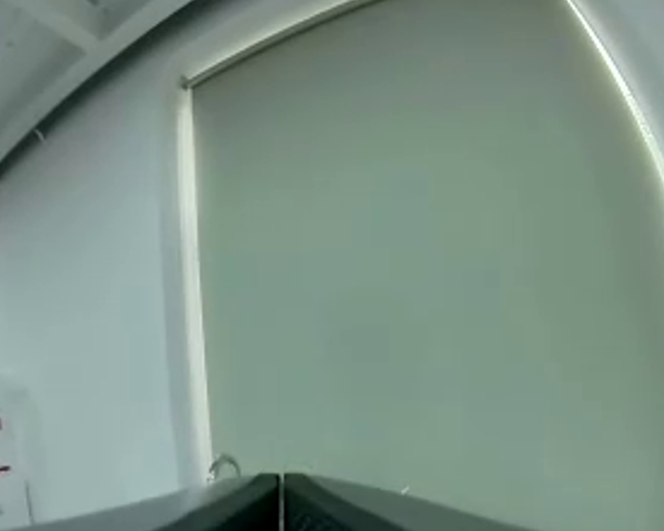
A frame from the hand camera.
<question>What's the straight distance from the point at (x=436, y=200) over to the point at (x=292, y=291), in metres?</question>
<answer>0.538 m</answer>
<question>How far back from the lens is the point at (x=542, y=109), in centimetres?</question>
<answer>106.8 cm</answer>
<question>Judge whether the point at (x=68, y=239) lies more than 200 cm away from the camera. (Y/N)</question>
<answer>N</answer>
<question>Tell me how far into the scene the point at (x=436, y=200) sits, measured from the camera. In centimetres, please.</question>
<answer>110.8 cm</answer>
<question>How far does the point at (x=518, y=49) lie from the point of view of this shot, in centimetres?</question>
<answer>113.2 cm</answer>
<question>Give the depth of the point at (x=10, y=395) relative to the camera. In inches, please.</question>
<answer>51.4 in</answer>
